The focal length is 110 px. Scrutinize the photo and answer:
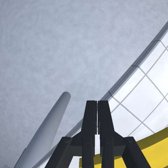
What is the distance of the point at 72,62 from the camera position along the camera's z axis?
1007mm

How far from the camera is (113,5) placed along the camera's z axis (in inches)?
34.60

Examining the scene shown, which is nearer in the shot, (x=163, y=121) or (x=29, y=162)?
(x=163, y=121)

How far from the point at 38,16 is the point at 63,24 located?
287 mm

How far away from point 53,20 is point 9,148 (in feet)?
5.95

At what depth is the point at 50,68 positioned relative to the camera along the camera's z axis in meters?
1.02

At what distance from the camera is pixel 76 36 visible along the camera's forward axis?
0.96 meters

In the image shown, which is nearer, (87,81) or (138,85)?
(138,85)

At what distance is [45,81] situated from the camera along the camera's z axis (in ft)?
3.45

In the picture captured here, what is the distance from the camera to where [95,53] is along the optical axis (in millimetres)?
983

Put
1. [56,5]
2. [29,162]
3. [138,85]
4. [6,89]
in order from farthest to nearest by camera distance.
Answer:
[6,89] → [56,5] → [29,162] → [138,85]

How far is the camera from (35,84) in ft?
3.48

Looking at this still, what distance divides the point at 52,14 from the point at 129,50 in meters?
0.81

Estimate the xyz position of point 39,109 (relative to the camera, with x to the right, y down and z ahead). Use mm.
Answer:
(-472, 267, 1116)

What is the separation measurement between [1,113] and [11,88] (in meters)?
0.41

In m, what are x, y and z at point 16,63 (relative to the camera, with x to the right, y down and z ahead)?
(-0.706, -0.211, 1.021)

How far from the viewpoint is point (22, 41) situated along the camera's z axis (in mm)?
975

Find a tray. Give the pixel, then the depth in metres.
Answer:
(163,150), 0.174 metres
